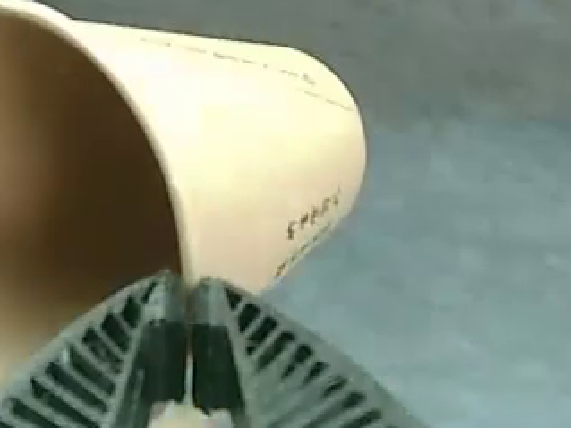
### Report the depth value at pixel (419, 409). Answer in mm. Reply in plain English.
In this image, the depth of pixel (419, 409) is roughly 355mm.

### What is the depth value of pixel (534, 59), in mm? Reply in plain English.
Pixel (534, 59) sits 430mm from the camera.

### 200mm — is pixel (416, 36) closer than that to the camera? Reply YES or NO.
NO

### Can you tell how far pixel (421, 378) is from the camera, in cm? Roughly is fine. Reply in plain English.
From where the picture was taken, pixel (421, 378) is about 36cm away.

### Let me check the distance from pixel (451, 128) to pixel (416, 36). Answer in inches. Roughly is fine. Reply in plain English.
A straight line from pixel (451, 128) to pixel (416, 36) would be 2in long.

